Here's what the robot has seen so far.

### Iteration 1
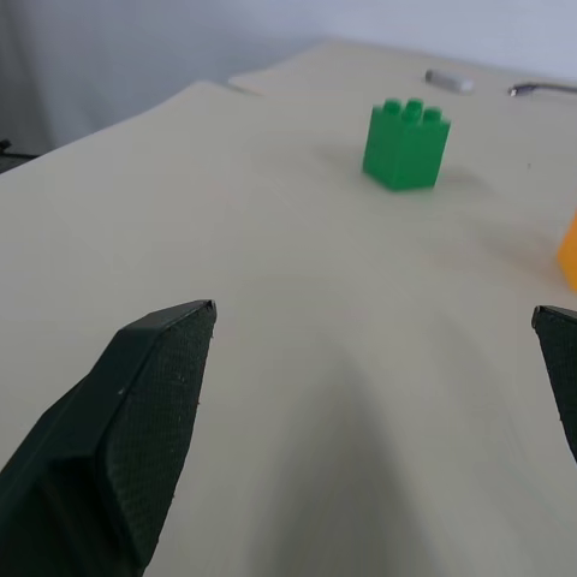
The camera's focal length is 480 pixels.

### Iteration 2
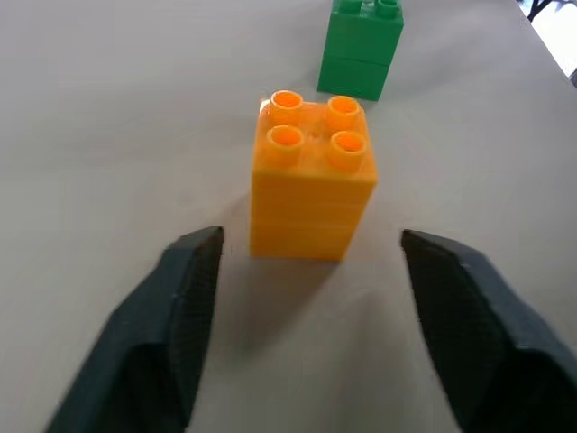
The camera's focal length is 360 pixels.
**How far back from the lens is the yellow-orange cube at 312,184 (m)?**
0.088 meters.

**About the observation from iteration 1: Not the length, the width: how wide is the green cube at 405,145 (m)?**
0.046 meters.

